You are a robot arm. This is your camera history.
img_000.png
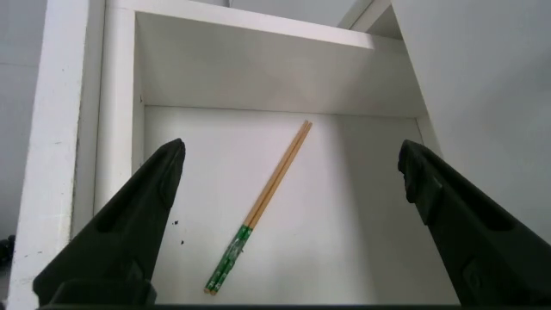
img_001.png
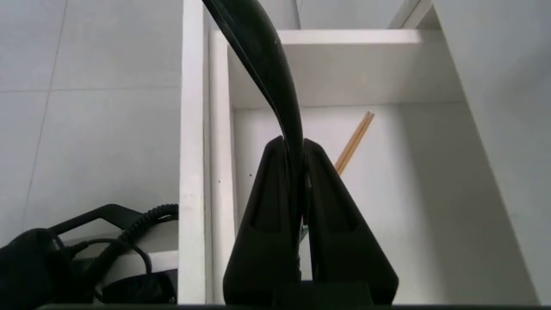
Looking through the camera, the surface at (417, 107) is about forty-one centimetres away.
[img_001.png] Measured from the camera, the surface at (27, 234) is forty-one centimetres away.
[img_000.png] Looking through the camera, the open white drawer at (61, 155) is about twelve centimetres away.
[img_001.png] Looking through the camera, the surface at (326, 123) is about forty centimetres away.
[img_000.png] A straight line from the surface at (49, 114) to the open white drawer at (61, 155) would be two centimetres long.
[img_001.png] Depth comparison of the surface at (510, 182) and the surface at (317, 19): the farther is the surface at (317, 19).
